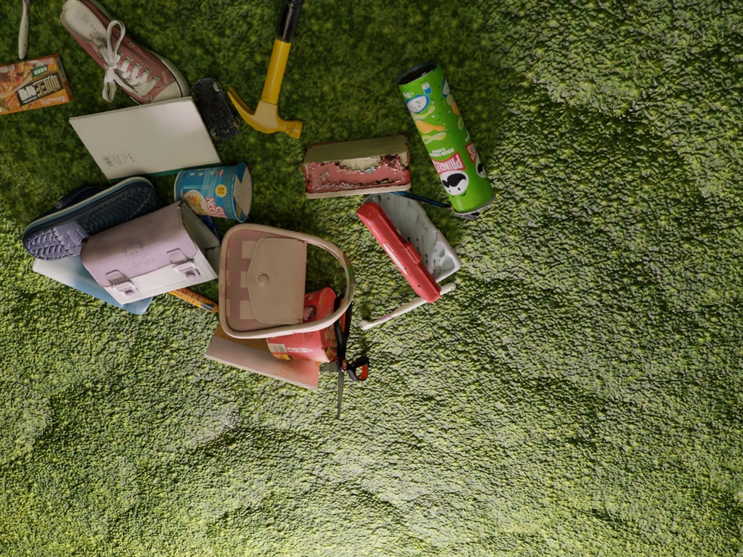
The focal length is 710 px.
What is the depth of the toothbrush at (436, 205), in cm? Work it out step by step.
Edges: (392, 192), (477, 218)
True size across the view ≈ 14.5 cm
Size in the image = √((477 - 392)² + (218 - 192)²) = 89 px
Depth = focal length · true size / size in the image = 710 · 14.5 / 89 = 115.7 cm
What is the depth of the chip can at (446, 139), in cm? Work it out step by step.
Edges: (413, 66), (478, 212)
True size across the view ≈ 24.5 cm
Size in the image = √((478 - 413)² + (212 - 66)²) = 160 px
Depth = focal length · true size / size in the image = 710 · 24.5 / 160 = 108.7 cm
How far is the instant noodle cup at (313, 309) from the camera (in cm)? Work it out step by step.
Edges: (324, 287), (324, 362)
True size across the view ≈ 13.5 cm
Size in the image = 362 - 287 = 75 px
Depth = focal length · true size / size in the image = 710 · 13.5 / 75 = 127.8 cm
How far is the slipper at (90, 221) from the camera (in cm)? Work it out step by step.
Edges: (27, 251), (149, 180)
True size across the view ≈ 24.4 cm
Size in the image = √((149 - 27)² + (251 - 180)²) = 141 px
Depth = focal length · true size / size in the image = 710 · 24.4 / 141 = 122.9 cm
